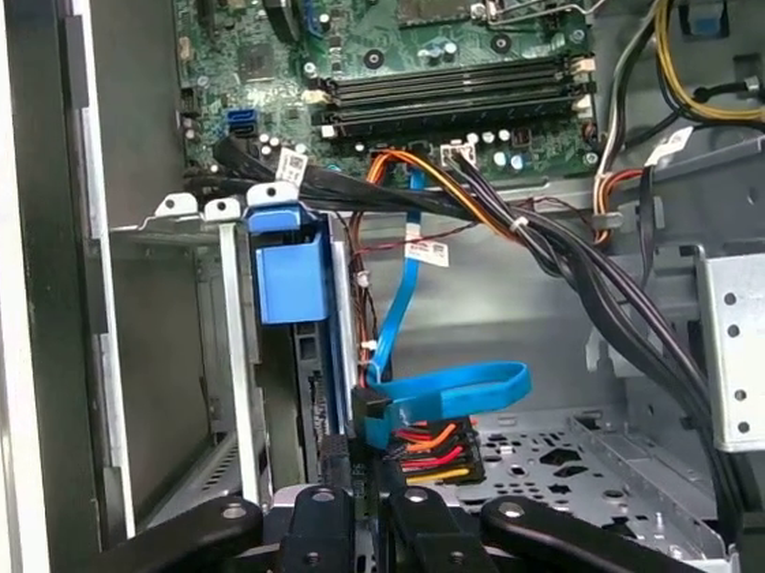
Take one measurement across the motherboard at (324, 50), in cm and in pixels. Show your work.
Actual size ≈ 24.5 cm
Edges: (179, 50), (589, 50)
Size in pixels = 589 - 179 = 410 px
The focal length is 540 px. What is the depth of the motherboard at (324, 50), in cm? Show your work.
Depth = focal length × actual size / size in pixels = 540 × 24.5 / 410 = 32.3 cm
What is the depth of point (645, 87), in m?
0.32
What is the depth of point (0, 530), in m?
0.36
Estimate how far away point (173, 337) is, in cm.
29.1
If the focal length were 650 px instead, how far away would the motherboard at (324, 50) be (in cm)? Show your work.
Depth = focal length × actual size / size in pixels = 650 × 24.5 / 410 = 38.8 cm
